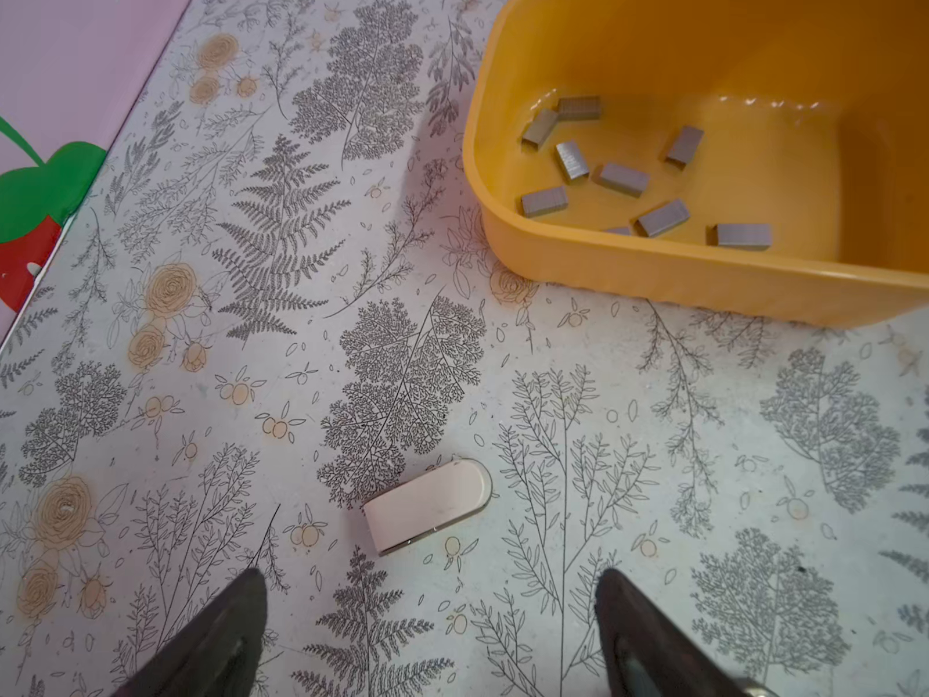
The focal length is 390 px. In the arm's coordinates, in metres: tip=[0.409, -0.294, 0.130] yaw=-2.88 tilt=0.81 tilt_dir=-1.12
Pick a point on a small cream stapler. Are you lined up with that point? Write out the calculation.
Small cream stapler: pixel (428, 503)
Going straight down, the gripper lands at: (475, 544)
Error right in the image: about -0.018 m
Error up in the image: about 0.019 m
Image right, in the arm's axes = (cos(yaw), sin(yaw)) = (cos(-2.88), sin(-2.88)) = (-0.966, -0.259)
Image up, in the arm's axes = (-sin(yaw), cos(yaw)) = (0.259, -0.966)
Move = error right * image right + error up * image up = -0.018 * (-0.966, -0.259) + 0.019 * (0.259, -0.966) = (0.022, -0.014) m
New position = tip + move = (0.409, -0.294) + (0.022, -0.014) = (0.431, -0.308) m
Length of the move = sqrt(0.022^2 + (-0.014)^2) = 0.026 m
Lined up (within 0.02 m)? 0.026 >= 0.02, so no
